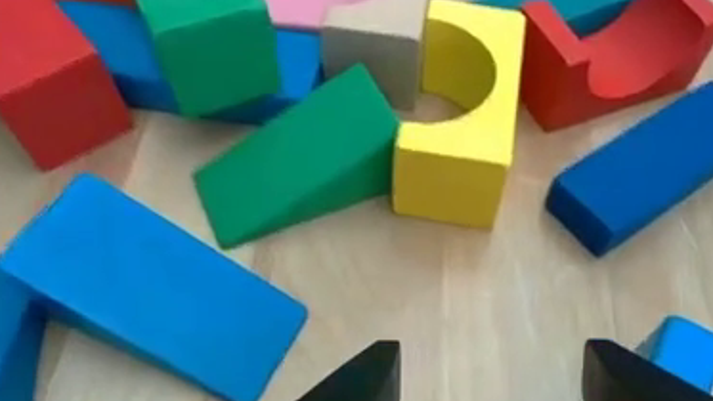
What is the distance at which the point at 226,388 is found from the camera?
14.8cm

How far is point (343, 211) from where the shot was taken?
0.181 metres

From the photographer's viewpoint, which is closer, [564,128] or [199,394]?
[199,394]

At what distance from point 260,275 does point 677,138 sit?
0.418 feet

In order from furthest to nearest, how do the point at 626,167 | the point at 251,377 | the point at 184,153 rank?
1. the point at 184,153
2. the point at 626,167
3. the point at 251,377

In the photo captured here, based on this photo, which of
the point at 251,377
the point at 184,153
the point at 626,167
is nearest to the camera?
the point at 251,377

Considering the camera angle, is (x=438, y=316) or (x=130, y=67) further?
(x=130, y=67)

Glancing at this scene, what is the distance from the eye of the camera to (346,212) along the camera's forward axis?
0.181 metres

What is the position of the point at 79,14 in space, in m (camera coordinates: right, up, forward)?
(-0.086, 0.058, 0.212)

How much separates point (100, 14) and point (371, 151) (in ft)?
0.341

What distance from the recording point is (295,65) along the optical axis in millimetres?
196

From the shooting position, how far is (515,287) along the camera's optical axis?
6.46 inches

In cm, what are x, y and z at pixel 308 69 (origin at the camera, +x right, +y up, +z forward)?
(-1.4, 3.9, 19.5)

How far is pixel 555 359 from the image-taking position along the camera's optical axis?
0.151 meters

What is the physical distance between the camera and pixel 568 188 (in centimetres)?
16.8

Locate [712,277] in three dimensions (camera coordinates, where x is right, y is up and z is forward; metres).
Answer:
(0.100, -0.022, 0.163)

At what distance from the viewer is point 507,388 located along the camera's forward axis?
148 millimetres

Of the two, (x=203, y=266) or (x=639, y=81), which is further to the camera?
(x=639, y=81)

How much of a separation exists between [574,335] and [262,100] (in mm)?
112

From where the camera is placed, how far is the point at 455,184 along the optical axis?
0.535ft

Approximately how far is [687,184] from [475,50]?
72mm

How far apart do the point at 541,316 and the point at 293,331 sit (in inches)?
2.55

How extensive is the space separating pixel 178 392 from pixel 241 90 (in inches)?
3.29
